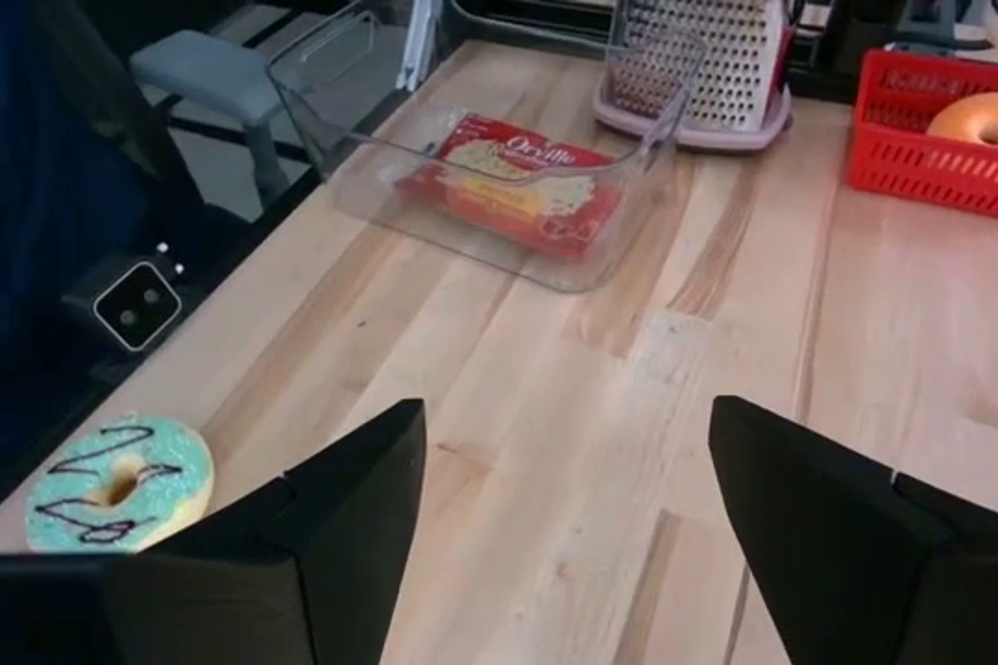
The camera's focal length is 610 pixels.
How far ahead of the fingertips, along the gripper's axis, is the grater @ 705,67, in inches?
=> Still 15.1 inches.
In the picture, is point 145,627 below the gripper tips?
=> Yes.
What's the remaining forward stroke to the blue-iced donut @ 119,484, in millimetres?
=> 152 millimetres ahead.
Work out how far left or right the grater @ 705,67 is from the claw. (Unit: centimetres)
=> Just about 12.0 centimetres right.
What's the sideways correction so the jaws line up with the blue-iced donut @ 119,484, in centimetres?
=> I'd say 21.1 centimetres left.
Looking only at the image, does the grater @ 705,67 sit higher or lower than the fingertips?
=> The grater @ 705,67 is higher in the image.
